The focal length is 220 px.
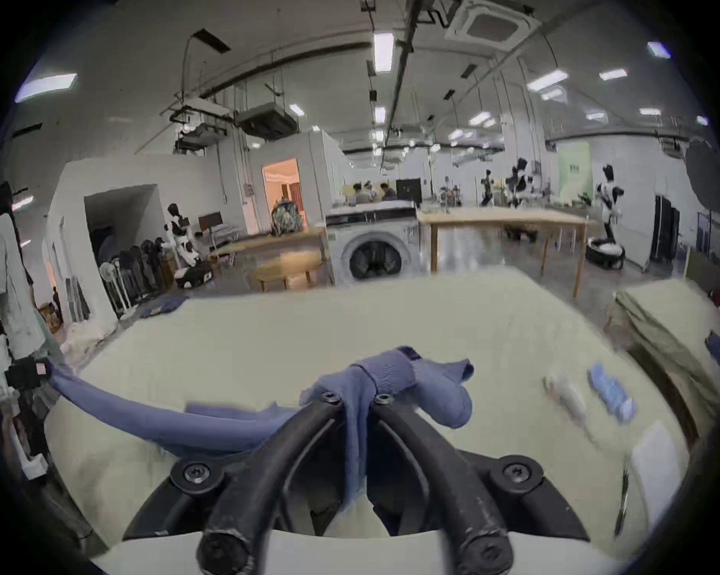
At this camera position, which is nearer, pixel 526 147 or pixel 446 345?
pixel 446 345

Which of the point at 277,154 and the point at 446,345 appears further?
the point at 277,154

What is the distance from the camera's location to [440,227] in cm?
134.8

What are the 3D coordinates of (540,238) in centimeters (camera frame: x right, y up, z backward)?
(342.0, 93.0, -320.3)

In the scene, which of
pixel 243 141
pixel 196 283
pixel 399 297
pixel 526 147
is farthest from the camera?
pixel 243 141

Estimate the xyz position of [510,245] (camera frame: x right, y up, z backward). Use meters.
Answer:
(2.783, 0.783, -3.423)

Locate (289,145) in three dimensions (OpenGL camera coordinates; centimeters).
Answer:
(-201.4, 409.1, -525.1)

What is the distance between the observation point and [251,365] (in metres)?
0.524

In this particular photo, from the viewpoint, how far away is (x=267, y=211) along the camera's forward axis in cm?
605.7

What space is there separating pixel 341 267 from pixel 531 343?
1220 mm

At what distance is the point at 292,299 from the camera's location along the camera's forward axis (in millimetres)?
903

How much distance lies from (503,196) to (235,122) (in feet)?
23.869

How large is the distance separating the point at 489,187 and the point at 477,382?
660.9cm

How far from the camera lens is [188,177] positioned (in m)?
3.988

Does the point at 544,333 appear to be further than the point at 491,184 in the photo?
No

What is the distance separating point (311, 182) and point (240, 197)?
2.057 metres

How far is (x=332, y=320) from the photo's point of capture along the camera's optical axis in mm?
700

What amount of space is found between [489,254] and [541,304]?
2.943 meters

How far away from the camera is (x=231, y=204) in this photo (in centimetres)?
523.8

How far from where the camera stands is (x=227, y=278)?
344.7 cm

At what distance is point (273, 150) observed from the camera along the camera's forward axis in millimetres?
5308

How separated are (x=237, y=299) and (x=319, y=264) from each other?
85.2 cm

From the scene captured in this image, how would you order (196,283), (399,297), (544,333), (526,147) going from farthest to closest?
(526,147), (196,283), (399,297), (544,333)
